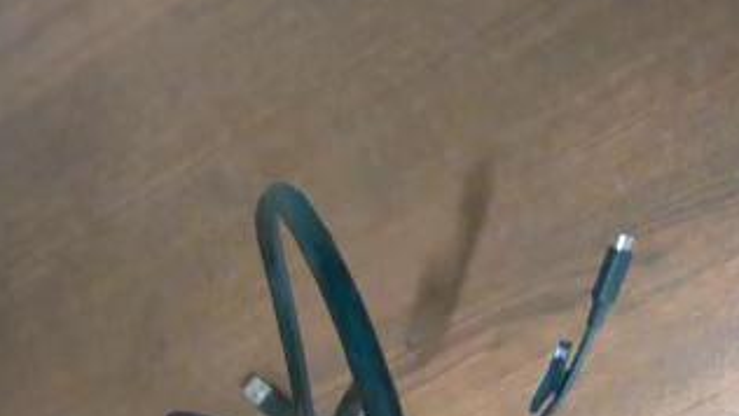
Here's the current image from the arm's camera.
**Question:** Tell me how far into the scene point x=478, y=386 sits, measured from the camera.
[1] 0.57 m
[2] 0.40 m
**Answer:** 2

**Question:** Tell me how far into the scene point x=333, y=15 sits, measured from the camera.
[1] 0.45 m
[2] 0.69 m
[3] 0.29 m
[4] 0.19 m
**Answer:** 1

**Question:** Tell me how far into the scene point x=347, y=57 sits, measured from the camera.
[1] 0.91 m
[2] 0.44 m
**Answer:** 2

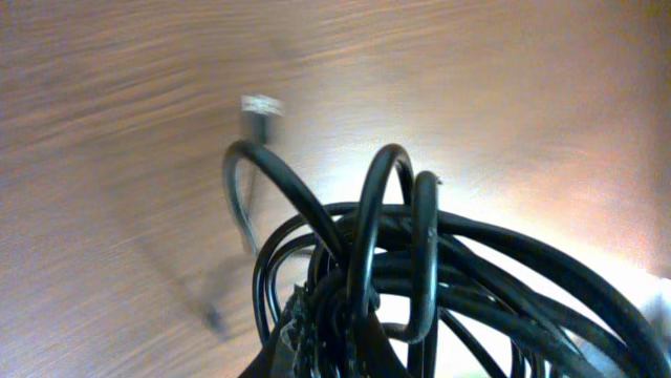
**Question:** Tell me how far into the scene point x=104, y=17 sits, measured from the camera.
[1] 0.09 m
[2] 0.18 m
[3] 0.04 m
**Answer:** 2

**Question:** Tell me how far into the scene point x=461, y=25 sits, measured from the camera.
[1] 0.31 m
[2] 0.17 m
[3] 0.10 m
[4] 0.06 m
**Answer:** 1

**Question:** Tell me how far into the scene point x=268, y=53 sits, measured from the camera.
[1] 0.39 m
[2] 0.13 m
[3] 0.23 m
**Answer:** 3

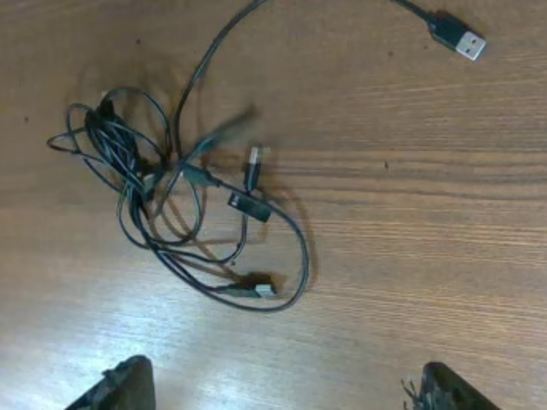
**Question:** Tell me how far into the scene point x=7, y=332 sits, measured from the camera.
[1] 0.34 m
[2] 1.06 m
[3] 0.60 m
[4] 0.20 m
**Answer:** 3

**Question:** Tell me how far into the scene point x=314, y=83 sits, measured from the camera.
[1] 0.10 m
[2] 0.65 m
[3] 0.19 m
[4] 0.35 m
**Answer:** 4

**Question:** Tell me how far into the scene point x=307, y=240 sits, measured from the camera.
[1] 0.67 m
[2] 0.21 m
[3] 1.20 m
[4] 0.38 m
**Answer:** 4

